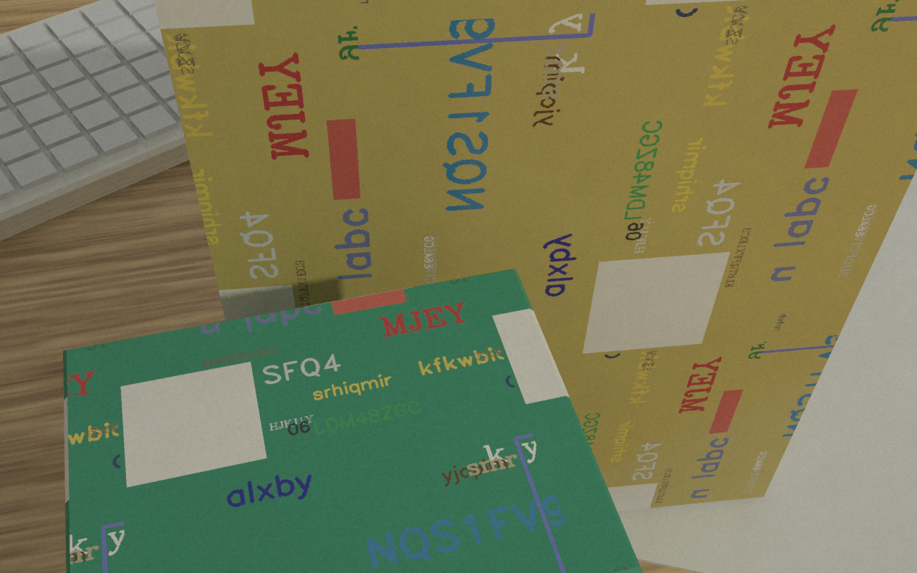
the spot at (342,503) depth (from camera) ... 16.4 centimeters.
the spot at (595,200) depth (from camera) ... 24.3 centimeters.
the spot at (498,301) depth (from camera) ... 19.4 centimeters.
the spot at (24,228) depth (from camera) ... 44.0 centimeters.
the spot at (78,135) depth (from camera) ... 46.3 centimeters.
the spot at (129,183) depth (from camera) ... 46.0 centimeters.
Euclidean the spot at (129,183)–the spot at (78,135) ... 3.2 centimeters.
